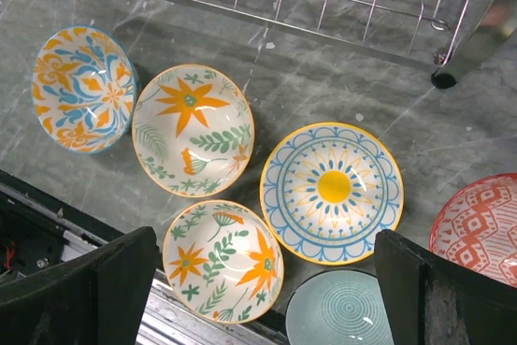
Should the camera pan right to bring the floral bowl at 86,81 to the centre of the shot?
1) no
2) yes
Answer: 1)
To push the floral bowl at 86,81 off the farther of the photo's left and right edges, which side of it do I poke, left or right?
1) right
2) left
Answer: 2)
